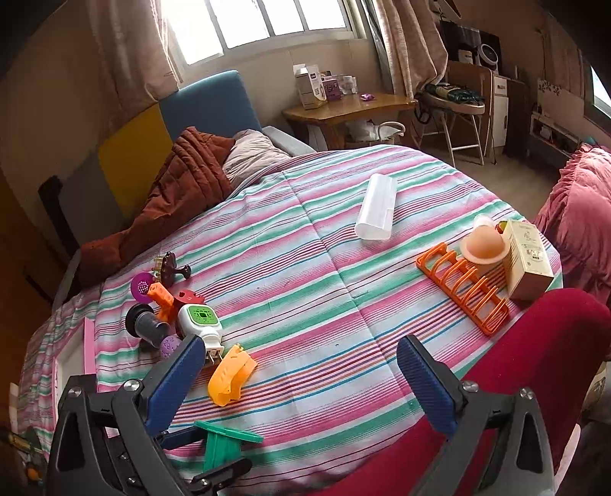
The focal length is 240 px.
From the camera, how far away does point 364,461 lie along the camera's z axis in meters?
0.150

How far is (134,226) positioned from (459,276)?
644mm

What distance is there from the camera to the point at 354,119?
0.760 m

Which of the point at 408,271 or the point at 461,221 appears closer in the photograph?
the point at 408,271

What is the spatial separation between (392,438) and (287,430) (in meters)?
0.099

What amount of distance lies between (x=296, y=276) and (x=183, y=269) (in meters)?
0.202

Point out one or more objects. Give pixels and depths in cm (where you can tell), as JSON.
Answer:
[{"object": "orange rack", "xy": [466, 290], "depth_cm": 23.0}, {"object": "red cushion", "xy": [497, 363]}]

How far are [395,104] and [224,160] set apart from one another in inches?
29.57

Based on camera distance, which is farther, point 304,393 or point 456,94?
point 456,94

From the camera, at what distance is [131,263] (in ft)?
1.536

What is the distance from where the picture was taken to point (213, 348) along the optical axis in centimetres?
24.3

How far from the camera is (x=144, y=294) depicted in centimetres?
35.4

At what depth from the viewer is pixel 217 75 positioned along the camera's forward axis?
2.373 ft

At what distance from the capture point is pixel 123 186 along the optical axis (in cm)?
79.0

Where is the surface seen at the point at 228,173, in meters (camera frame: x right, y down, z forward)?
(-0.205, -0.268, 0.612)

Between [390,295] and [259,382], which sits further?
[390,295]

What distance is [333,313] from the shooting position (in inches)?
10.44

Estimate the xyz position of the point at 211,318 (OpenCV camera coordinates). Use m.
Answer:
(-0.111, 0.065, 0.274)
